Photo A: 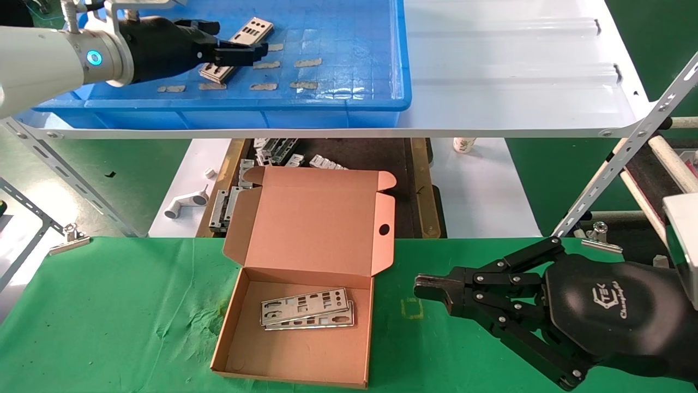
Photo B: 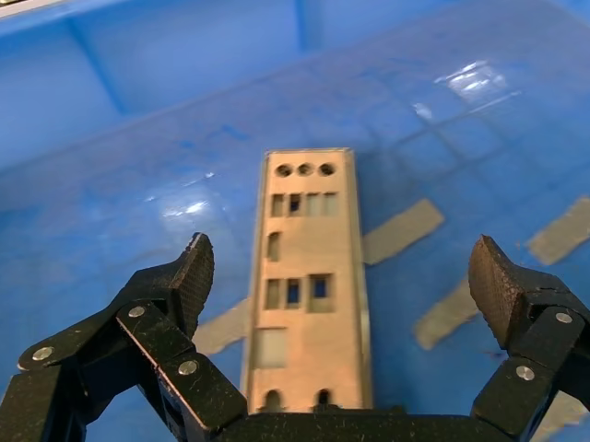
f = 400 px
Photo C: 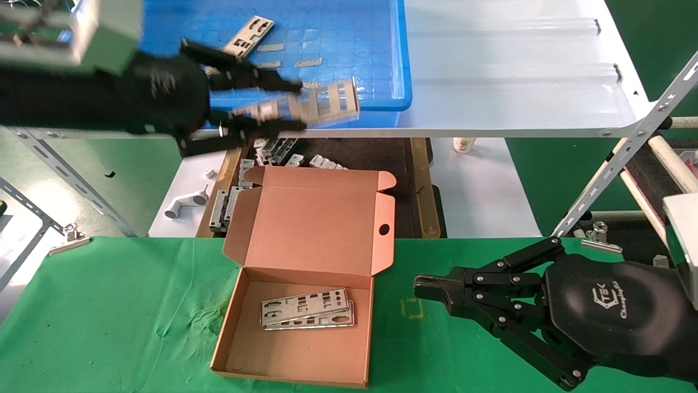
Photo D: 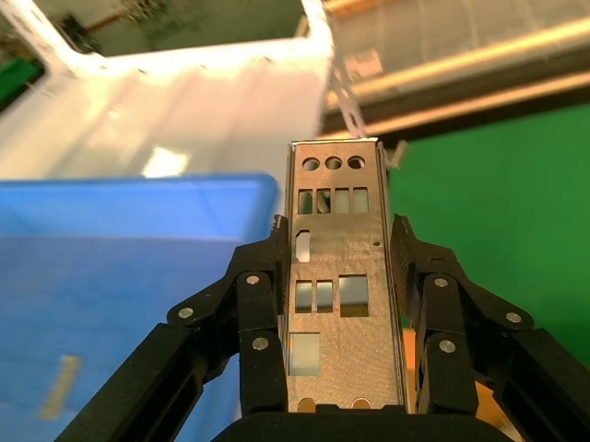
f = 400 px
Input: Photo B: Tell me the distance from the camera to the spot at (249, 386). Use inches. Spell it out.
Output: Six inches.
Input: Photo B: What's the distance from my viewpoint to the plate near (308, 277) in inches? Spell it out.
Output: Six inches.
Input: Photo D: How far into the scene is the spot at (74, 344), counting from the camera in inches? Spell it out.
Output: Thirteen inches.
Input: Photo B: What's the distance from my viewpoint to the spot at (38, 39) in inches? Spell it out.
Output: Eight inches.
